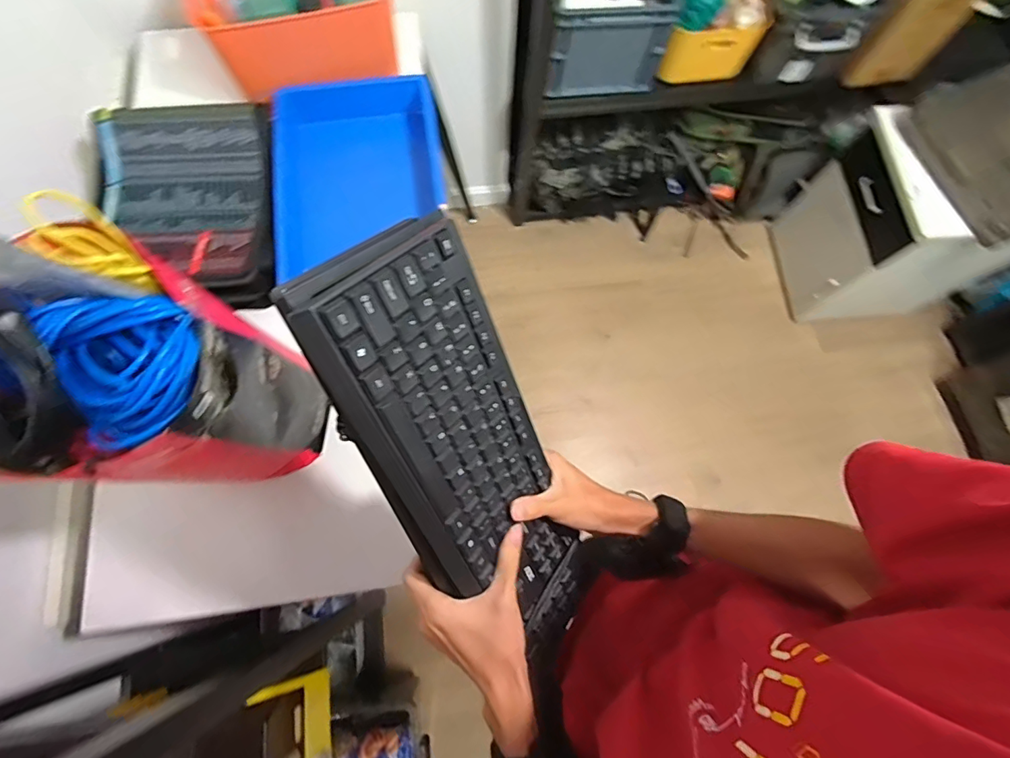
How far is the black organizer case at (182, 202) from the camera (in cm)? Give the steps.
Opposite edges: (239, 103), (239, 308)
Real size ≈ 36.5 cm
Apparent size = 308 - 103 = 205 px
Focal length ≈ 480 px
Distance from the camera = focal length * real size / apparent size = 480 * 36.5 / 205 = 85.5 cm
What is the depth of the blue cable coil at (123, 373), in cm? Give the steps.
Opposite edges: (30, 324), (198, 325)
Real size ≈ 15.8 cm
Apparent size = sqrt((198 - 30)^2 + (325 - 324)^2) = 168 px
Distance from the camera = focal length * real size / apparent size = 480 * 15.8 / 168 = 45.1 cm
